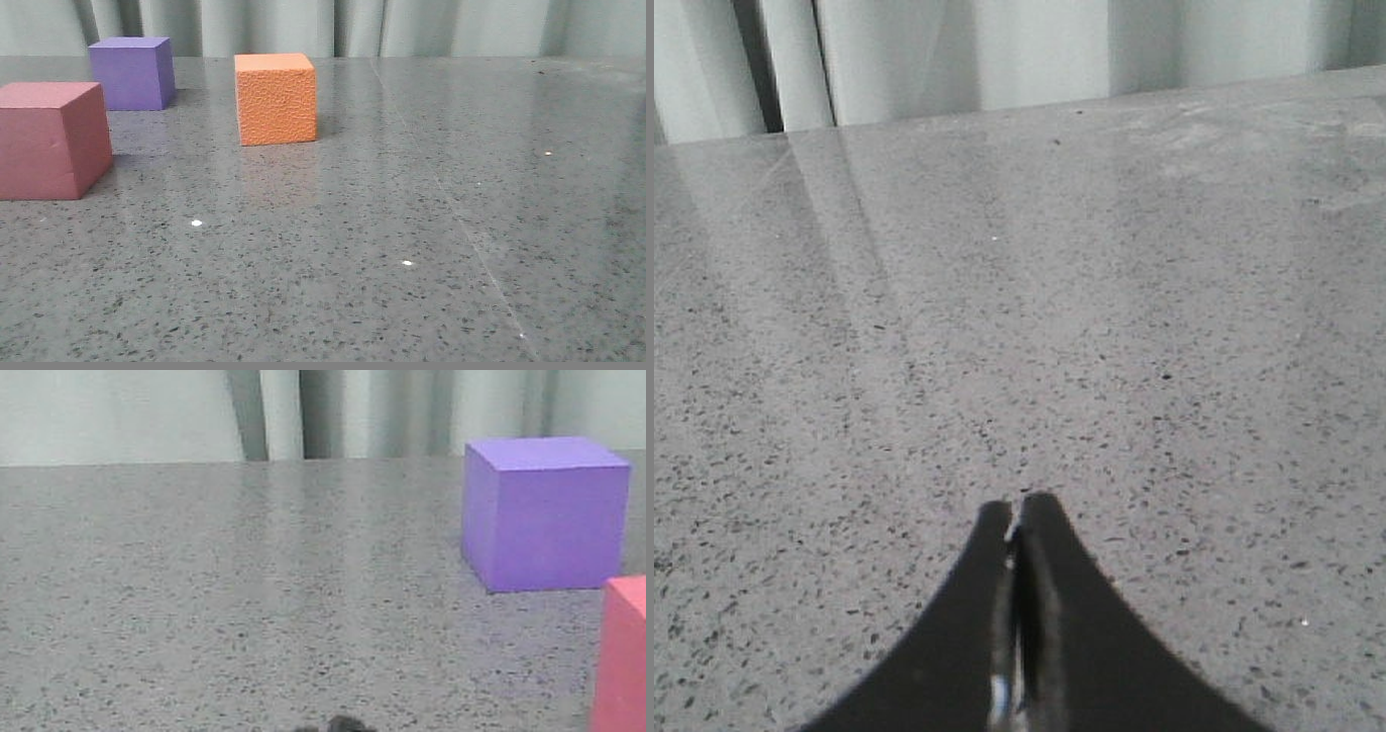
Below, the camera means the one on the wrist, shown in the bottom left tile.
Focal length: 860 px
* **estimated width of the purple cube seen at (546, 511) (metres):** 0.080
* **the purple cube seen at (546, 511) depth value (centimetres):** 38.9
